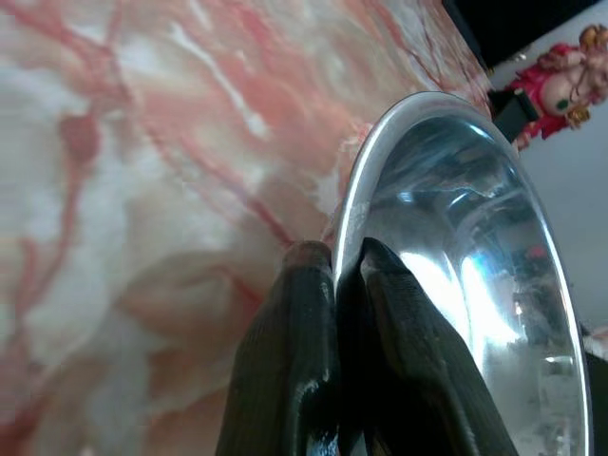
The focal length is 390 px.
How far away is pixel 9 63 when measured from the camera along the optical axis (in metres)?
0.13

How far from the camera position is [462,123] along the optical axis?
0.14 m

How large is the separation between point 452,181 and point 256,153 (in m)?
0.10

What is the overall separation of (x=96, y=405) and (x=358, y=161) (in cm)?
10.2

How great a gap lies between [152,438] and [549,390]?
0.564ft

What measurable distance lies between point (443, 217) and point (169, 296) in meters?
0.12

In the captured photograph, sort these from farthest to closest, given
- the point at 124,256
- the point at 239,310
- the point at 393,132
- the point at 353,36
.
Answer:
the point at 353,36
the point at 239,310
the point at 124,256
the point at 393,132

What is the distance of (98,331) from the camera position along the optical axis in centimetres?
11.9

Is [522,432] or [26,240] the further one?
[522,432]

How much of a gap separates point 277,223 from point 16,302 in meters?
0.11

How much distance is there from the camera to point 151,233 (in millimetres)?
143

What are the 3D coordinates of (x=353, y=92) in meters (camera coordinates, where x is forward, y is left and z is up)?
(0.308, -0.037, 0.109)

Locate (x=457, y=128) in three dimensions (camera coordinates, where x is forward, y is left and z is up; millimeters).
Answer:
(144, -56, 38)

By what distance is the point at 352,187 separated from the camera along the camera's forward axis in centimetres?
8.9

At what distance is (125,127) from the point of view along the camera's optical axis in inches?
6.02

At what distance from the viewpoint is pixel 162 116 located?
0.17 m

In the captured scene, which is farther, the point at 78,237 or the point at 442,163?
the point at 442,163

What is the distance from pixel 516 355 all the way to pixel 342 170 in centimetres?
14.3

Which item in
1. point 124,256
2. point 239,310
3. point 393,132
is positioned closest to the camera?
point 393,132

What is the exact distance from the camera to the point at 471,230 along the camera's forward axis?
18.6 centimetres

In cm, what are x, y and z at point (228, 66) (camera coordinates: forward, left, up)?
(21.0, 4.3, 8.9)

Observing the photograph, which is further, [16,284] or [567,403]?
[567,403]

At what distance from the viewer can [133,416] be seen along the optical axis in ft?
0.38
